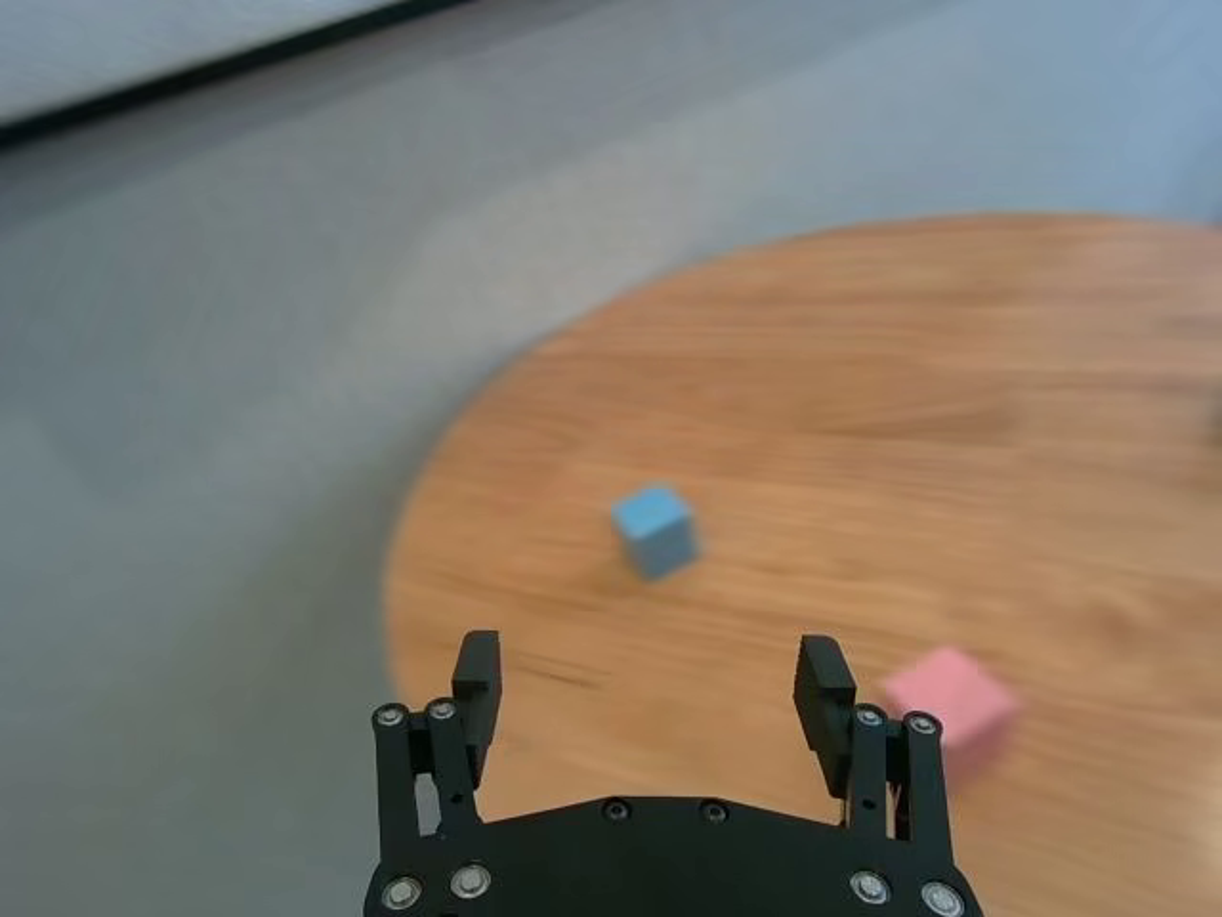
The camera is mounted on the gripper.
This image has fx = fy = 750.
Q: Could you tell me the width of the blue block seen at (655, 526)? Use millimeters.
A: 35
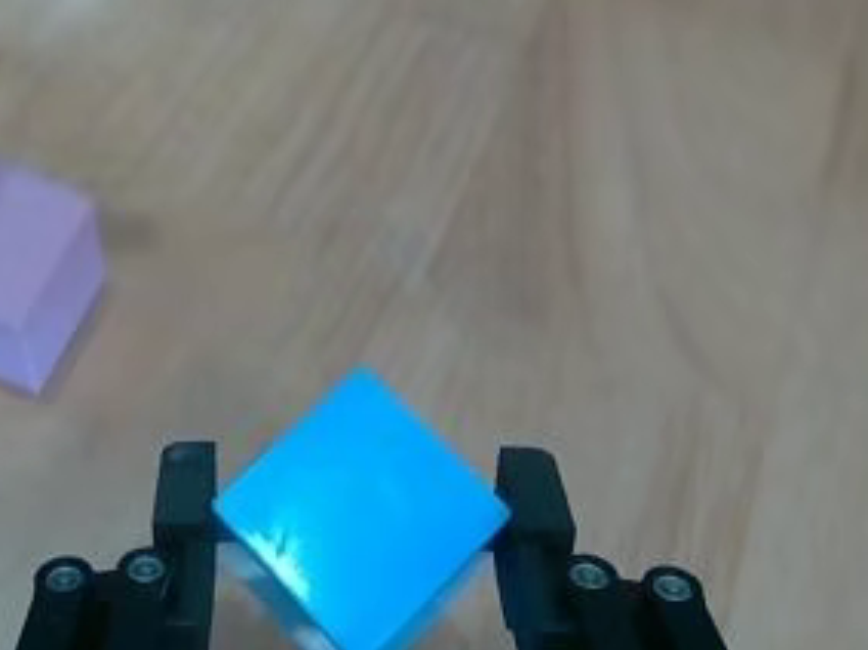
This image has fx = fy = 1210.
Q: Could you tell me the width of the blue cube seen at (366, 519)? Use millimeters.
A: 31
